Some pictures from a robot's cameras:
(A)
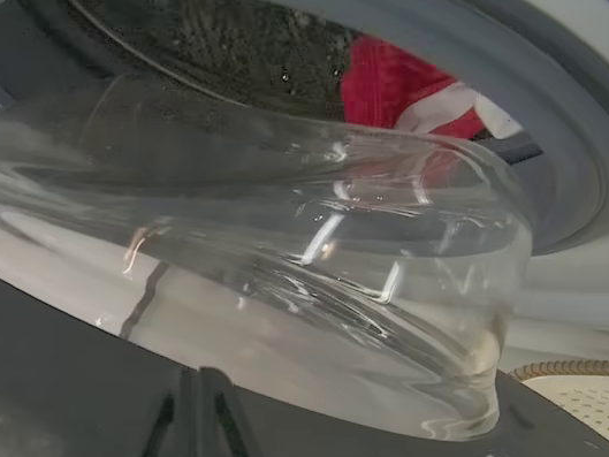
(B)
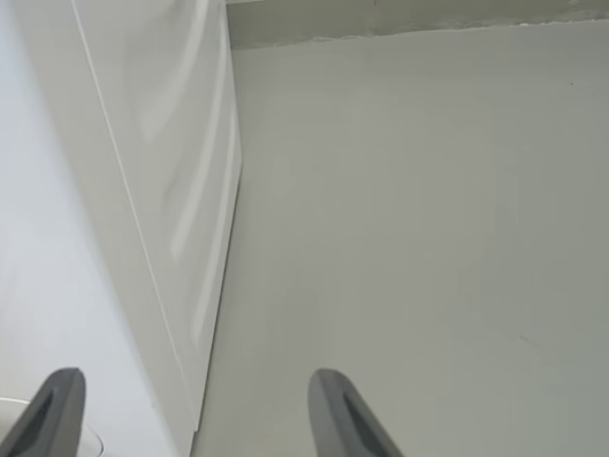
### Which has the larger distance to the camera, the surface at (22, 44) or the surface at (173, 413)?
surface at (173, 413)

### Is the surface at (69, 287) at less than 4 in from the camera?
no

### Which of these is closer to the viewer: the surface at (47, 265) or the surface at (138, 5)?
surface at (47, 265)

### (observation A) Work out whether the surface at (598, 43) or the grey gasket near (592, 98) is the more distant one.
grey gasket near (592, 98)

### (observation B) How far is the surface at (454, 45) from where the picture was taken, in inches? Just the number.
35.2

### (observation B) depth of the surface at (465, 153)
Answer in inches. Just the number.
27.6

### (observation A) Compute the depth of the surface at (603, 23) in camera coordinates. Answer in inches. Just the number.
5.4

